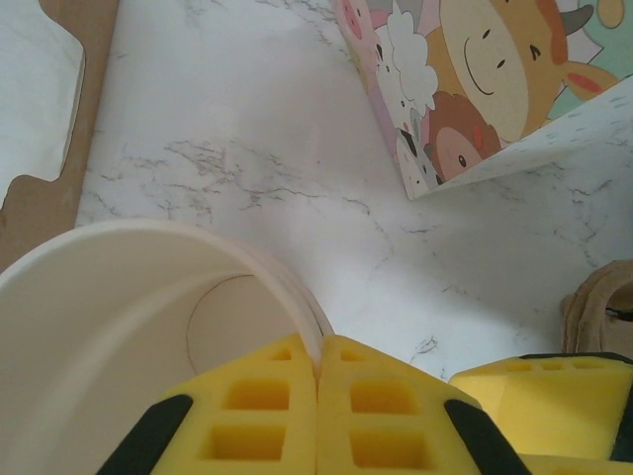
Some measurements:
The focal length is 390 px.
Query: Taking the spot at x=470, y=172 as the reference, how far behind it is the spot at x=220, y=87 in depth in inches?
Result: 3.0 inches
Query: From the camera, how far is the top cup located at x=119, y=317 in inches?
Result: 5.1 inches
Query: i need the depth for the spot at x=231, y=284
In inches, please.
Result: 6.3 inches
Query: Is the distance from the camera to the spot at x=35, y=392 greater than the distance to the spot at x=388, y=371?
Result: yes
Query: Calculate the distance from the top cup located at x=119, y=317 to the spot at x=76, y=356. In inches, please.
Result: 0.7 inches
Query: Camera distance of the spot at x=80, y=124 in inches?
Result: 9.0 inches
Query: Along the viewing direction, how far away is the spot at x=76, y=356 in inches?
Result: 4.7 inches
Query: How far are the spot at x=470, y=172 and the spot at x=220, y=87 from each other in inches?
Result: 6.4 inches
